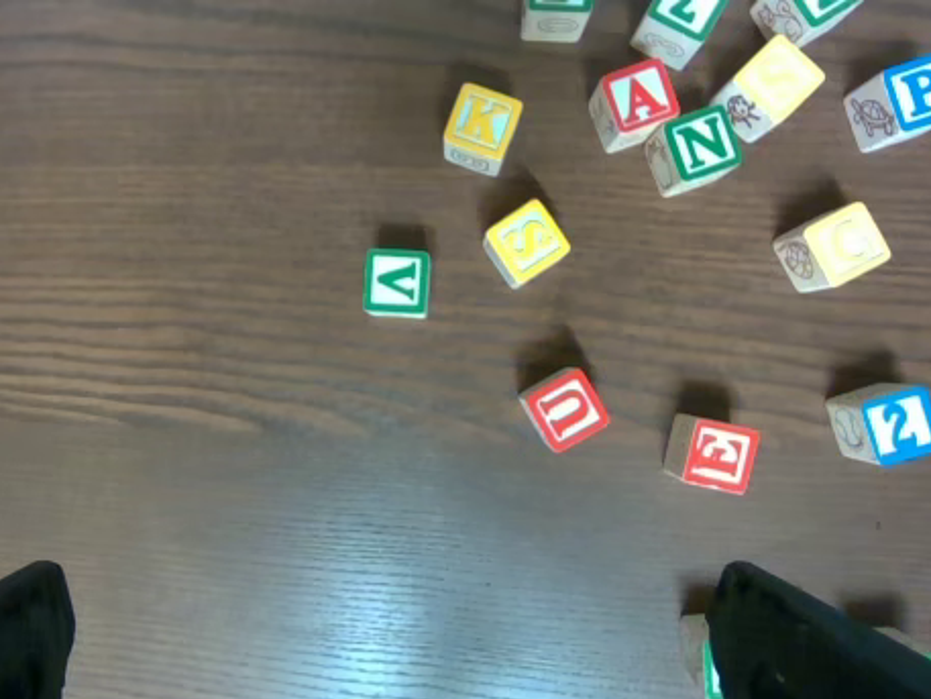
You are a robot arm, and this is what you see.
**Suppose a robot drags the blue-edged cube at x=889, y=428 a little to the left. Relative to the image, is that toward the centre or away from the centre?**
Toward the centre.

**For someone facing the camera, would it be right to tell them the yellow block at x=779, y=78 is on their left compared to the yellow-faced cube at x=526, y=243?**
Yes.

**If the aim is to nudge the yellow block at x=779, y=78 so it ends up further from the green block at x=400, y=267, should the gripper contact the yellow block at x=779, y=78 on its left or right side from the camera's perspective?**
Left.

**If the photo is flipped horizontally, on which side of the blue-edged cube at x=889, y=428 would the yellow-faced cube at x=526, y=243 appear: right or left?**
Right.

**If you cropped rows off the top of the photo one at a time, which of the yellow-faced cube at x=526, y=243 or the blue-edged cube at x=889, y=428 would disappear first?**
The yellow-faced cube.

